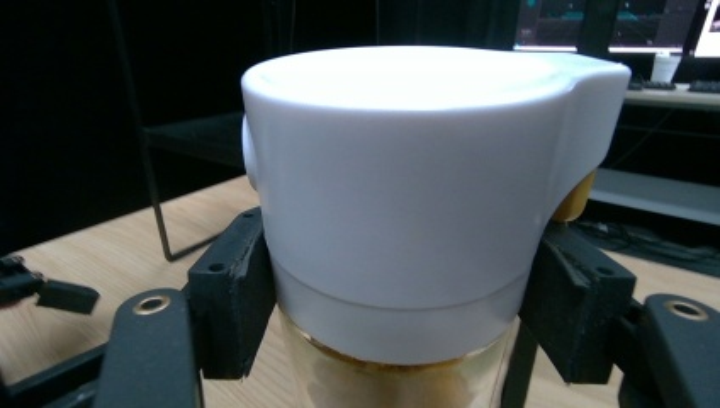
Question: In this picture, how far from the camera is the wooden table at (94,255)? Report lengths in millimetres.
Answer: 396 millimeters

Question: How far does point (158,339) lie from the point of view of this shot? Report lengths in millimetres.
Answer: 59 millimeters

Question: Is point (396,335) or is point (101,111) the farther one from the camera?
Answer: point (101,111)

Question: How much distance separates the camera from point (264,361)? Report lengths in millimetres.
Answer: 269 millimeters

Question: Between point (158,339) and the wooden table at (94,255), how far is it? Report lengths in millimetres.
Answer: 424 millimeters

